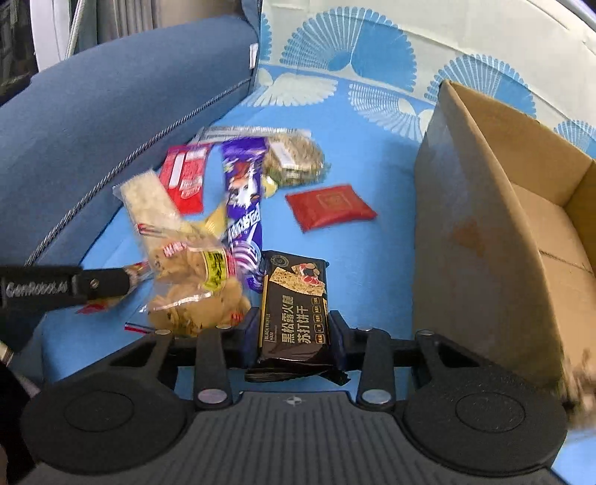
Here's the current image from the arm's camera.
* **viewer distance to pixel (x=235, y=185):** 20.4 centimeters
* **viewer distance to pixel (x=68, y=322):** 17.3 centimeters
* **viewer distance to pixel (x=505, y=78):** 36.3 centimeters
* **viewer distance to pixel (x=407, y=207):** 29.1 centimeters
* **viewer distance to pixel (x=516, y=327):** 7.8 centimeters
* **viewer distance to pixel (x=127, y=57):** 21.8 centimeters
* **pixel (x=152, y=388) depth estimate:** 5.4 centimeters
